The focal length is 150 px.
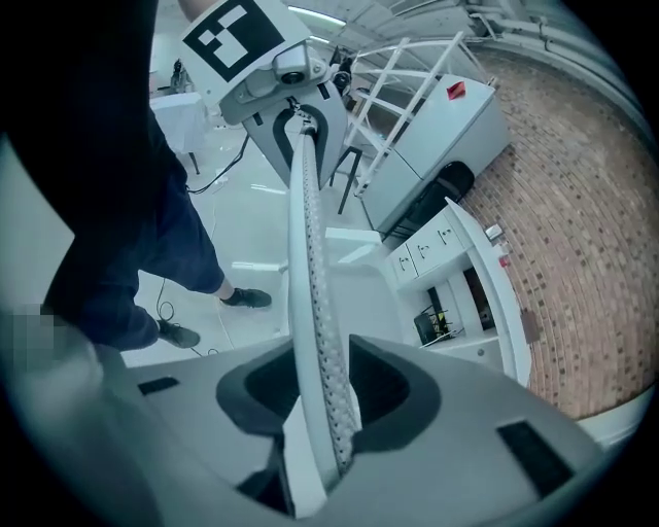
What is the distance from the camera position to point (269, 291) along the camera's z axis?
857 millimetres

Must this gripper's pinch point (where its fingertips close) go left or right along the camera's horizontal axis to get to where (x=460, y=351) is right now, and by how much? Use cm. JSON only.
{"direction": "right", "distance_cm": 90.7}

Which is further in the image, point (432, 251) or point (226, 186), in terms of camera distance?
point (226, 186)

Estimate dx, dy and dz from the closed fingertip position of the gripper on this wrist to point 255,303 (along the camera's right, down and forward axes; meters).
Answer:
(-0.369, 0.166, 0.651)

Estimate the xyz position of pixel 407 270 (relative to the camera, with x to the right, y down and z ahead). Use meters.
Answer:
(0.611, 0.068, 1.115)

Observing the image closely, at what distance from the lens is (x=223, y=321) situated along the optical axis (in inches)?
27.06

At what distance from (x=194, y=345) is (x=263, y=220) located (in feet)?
2.931

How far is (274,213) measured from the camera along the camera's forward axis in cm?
114.7

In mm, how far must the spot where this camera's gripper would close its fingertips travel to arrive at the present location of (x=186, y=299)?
943

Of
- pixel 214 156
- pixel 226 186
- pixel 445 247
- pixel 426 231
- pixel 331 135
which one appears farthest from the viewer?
pixel 214 156

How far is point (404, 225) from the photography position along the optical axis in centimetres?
130.0

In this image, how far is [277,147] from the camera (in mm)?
130

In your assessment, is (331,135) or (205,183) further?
(205,183)

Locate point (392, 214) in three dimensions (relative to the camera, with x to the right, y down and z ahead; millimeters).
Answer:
(573, -412, 1276)

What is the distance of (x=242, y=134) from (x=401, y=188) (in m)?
2.149

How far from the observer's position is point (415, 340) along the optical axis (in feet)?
3.561

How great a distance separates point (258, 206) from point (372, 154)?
86.44 inches

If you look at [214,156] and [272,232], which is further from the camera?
[214,156]

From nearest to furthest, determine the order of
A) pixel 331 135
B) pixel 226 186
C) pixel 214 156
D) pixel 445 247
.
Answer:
pixel 331 135
pixel 445 247
pixel 226 186
pixel 214 156

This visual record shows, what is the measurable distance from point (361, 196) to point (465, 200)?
3.497 feet

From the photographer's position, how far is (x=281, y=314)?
823 millimetres

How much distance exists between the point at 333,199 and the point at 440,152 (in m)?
1.020

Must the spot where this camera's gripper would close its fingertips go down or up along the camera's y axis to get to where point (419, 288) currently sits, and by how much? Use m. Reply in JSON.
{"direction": "down", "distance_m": 0.199}

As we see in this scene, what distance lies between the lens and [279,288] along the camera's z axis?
89.1cm

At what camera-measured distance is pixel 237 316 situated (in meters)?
0.727

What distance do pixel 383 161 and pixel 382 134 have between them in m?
0.993

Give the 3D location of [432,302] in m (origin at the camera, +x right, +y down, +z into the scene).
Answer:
(1.033, 0.401, 1.329)
